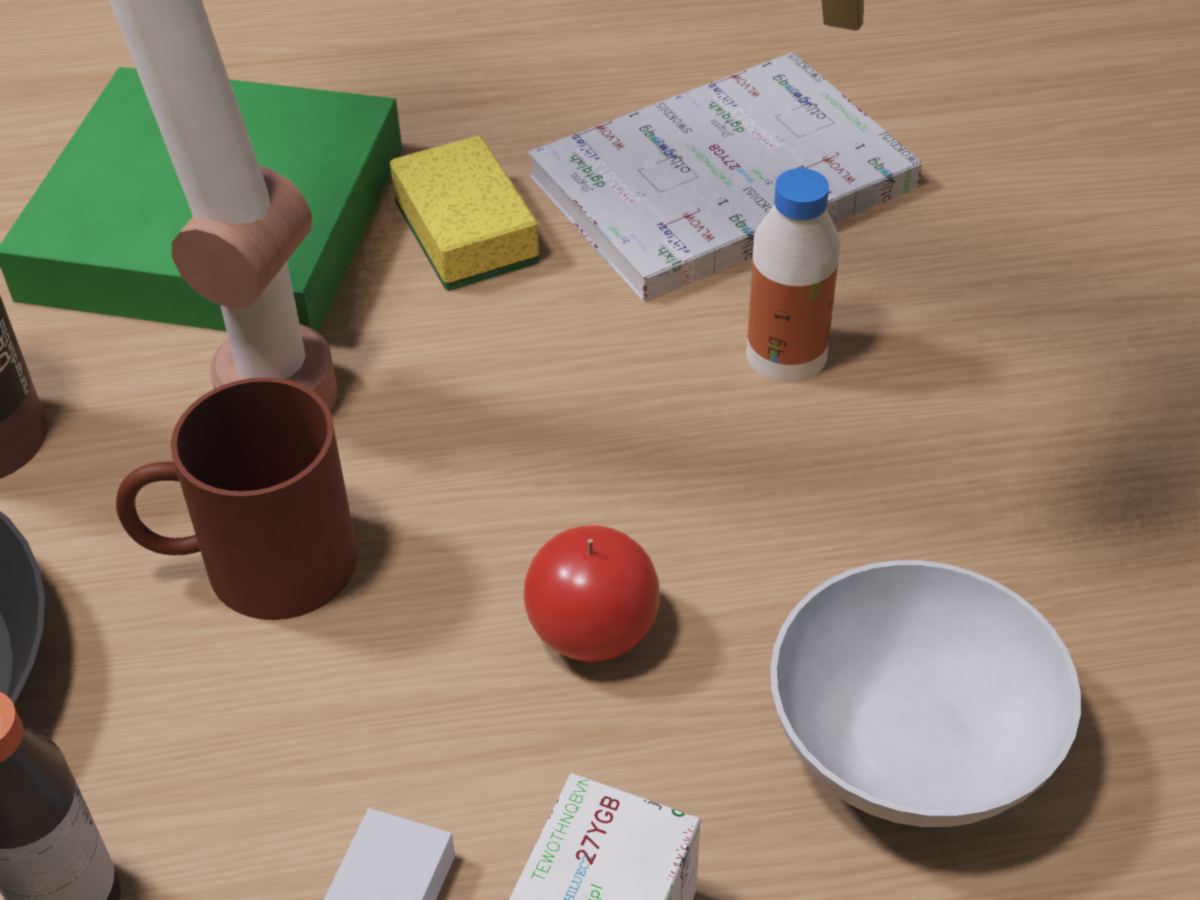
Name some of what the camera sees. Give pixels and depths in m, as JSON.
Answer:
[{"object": "bowl", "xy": [924, 692], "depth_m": 0.880}, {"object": "sponge", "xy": [465, 212], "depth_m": 1.093}]

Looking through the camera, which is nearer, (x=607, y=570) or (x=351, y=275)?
(x=607, y=570)

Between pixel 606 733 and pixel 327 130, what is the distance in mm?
484

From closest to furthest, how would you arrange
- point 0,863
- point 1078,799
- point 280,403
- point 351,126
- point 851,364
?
1. point 0,863
2. point 1078,799
3. point 280,403
4. point 851,364
5. point 351,126

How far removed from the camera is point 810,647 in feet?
2.855

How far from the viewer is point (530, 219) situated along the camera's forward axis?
3.567 feet

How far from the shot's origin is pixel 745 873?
817 millimetres

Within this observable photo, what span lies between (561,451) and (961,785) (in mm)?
305

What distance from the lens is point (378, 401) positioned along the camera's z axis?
3.384 ft

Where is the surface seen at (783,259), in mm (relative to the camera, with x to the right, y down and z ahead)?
(104, -108, 969)

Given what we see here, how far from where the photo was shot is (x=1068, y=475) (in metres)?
0.983

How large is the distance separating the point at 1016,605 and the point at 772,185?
1.256ft

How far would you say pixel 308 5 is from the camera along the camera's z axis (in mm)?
1318

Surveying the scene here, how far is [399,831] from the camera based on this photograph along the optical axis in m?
0.810

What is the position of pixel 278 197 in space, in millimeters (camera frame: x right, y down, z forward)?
(-175, -137, 928)

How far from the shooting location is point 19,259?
3.489 ft

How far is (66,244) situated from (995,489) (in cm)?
58.6

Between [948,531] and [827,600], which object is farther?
[948,531]
